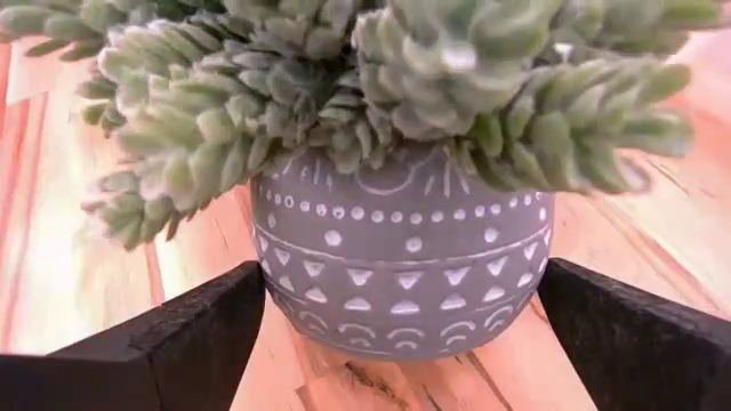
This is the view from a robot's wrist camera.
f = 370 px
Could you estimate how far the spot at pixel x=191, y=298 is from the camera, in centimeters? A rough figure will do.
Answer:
8 centimeters
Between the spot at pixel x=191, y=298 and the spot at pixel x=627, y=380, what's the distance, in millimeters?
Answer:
91 millimeters
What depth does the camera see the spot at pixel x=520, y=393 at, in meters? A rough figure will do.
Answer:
0.15 meters
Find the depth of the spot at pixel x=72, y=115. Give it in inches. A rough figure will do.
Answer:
11 inches
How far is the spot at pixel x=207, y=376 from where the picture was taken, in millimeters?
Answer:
73 millimeters
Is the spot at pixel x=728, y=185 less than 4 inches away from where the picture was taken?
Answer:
Nope
